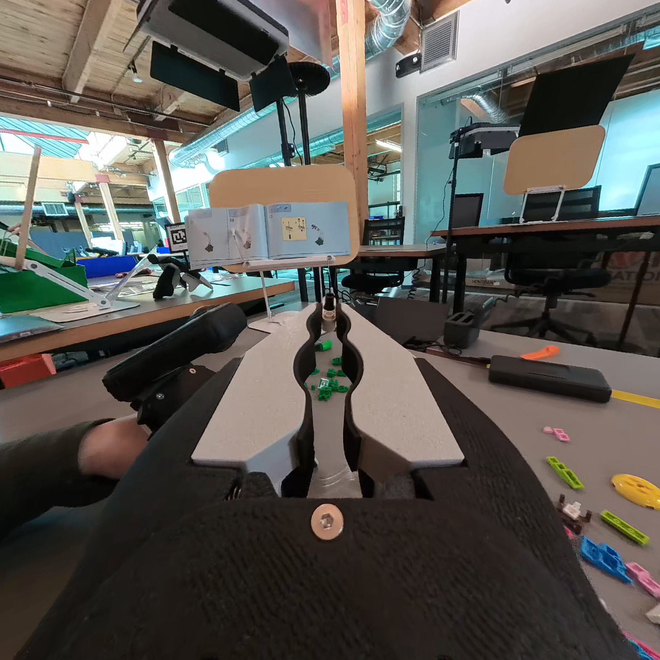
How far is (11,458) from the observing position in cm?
21.2

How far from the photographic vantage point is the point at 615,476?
243 millimetres

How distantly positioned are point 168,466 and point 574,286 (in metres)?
2.329

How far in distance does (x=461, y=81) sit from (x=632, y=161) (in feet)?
6.218

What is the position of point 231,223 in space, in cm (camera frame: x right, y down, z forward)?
(-22.7, -24.6, 64.1)

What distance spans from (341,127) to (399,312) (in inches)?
187.57

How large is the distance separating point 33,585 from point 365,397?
29.6cm

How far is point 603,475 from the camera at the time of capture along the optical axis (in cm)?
24.9

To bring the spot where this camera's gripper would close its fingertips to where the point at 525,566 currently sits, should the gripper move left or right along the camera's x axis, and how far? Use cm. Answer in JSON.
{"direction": "right", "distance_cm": 3.2}

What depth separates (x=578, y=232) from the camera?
1.337 meters

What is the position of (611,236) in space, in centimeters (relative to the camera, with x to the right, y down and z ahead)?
(127.1, -42.2, 125.2)

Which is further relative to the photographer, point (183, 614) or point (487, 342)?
point (487, 342)

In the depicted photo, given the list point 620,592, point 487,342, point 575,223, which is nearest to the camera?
point 620,592

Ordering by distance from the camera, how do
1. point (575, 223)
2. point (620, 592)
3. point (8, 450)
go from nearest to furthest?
point (620, 592)
point (8, 450)
point (575, 223)

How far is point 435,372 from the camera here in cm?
9.0

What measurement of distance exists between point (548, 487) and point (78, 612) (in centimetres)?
31.8

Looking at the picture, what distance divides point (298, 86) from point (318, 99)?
9.770 feet

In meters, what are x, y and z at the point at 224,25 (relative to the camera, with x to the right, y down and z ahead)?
(-0.226, -0.651, 0.592)

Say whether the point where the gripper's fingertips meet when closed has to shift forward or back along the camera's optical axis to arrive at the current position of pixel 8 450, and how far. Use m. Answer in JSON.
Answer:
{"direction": "forward", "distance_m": 0.063}

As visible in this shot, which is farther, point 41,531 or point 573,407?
point 573,407

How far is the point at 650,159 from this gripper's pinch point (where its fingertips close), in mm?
3993

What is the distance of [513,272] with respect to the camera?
2.010 m

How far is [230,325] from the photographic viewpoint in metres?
0.194

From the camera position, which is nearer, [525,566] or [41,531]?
[525,566]

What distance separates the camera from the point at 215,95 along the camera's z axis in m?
0.754

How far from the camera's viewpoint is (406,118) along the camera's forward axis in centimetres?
358.0

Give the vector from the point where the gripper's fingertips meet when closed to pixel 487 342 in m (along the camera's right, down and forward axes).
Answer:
(0.307, 0.038, 0.385)
